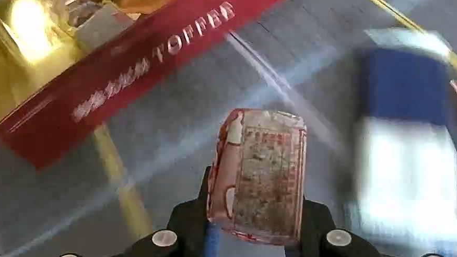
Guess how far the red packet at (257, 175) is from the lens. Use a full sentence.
The red packet at (257, 175) sits 7.9 cm from the camera.

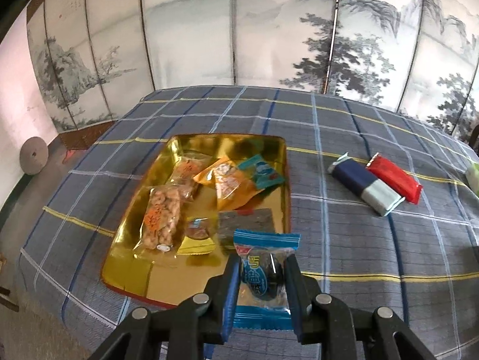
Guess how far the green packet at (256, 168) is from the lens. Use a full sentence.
The green packet at (256, 168) sits 27.1 cm from the camera.

